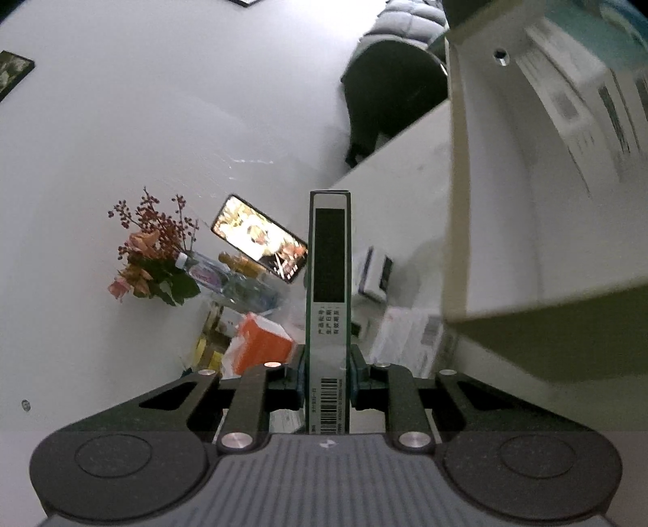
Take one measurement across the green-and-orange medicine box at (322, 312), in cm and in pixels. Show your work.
True size ≈ 1.8 cm
Endpoints: (306, 312), (350, 313)
Size in the image = sqrt((350 - 306)^2 + (313 - 312)^2) = 44 px
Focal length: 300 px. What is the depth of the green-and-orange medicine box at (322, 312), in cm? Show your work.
Depth = focal length * true size / size in the image = 300 * 1.8 / 44 = 12.3 cm
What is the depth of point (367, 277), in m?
0.321
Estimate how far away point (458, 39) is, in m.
0.201
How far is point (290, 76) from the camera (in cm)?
101.8
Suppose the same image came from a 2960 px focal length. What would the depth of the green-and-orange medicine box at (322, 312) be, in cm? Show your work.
Depth = focal length * true size / size in the image = 2960 * 1.8 / 44 = 121.1 cm
